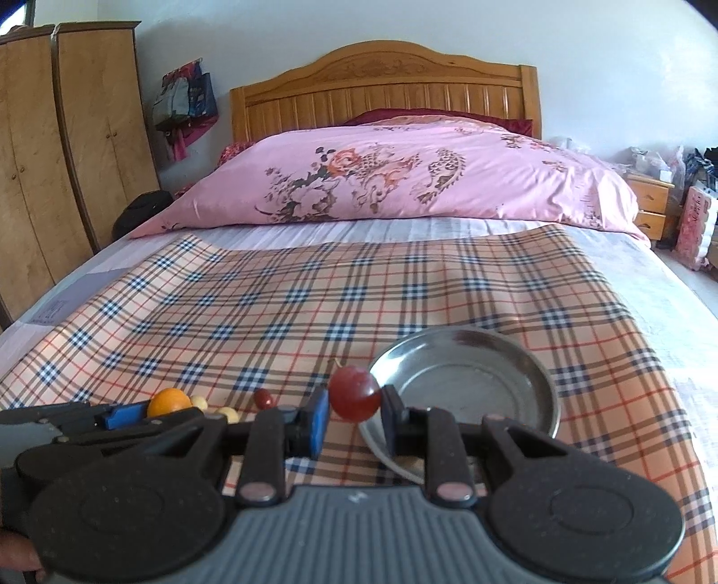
quick check: the dark red round fruit at (354, 393) or the surface at (178, 205) closer to cam?
the dark red round fruit at (354, 393)
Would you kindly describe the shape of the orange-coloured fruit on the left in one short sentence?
The orange-coloured fruit is round.
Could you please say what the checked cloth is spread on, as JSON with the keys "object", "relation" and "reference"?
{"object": "checked cloth", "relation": "on", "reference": "bed"}
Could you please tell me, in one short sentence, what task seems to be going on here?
The gripper seems to be moving a round red fruit to a metal plate.
